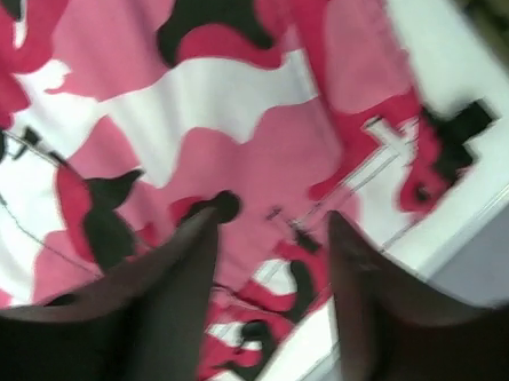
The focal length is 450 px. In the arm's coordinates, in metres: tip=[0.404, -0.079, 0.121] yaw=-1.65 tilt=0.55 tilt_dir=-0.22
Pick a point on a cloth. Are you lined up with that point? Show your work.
Cloth: pixel (149, 55)
Where the gripper would land: (264, 140)
Error right in the picture: about -0.056 m
Error up in the picture: about 0.045 m
Picture right, in the arm's axes = (cos(yaw), sin(yaw)) = (cos(-1.65), sin(-1.65)) = (-0.079, -0.997)
Picture up, in the arm's axes = (-sin(yaw), cos(yaw)) = (0.997, -0.079)
Move = error right * picture right + error up * picture up = -0.056 * (-0.079, -0.997) + 0.045 * (0.997, -0.079) = (0.049, 0.052) m
Target = tip + move = (0.404, -0.079) + (0.049, 0.052) = (0.453, -0.027) m
Distance to move = sqrt(0.049^2 + 0.052^2) = 0.071 m
Lined up (within 0.02 m)? 0.071 >= 0.02, so no
